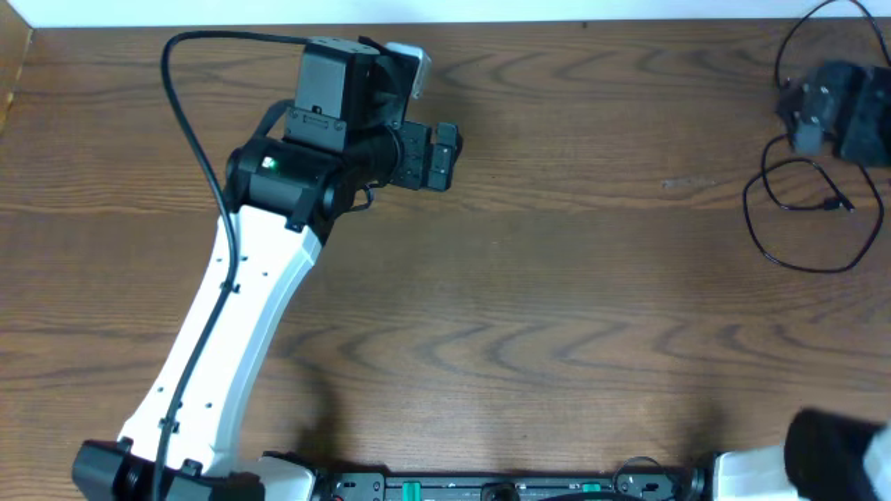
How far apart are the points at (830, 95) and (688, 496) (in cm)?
45.6
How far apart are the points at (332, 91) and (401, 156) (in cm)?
13.8
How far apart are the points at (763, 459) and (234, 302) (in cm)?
48.8
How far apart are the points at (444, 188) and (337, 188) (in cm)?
17.7
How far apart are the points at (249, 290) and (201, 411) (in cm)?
8.3
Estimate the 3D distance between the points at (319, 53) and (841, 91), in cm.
38.3
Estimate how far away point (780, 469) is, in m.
0.544
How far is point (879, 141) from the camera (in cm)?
45.3
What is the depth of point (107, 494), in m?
0.392
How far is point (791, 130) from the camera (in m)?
0.496
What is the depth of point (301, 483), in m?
0.660
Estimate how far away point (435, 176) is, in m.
0.625
